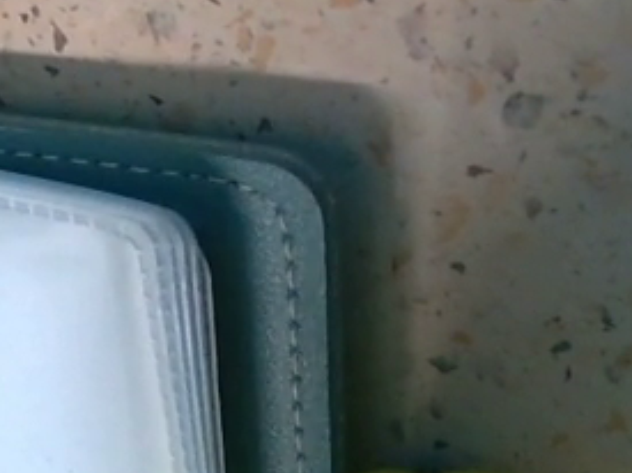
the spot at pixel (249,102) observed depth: 8 centimetres
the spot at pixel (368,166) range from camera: 8 centimetres
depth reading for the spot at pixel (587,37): 7 centimetres
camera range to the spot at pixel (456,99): 8 centimetres
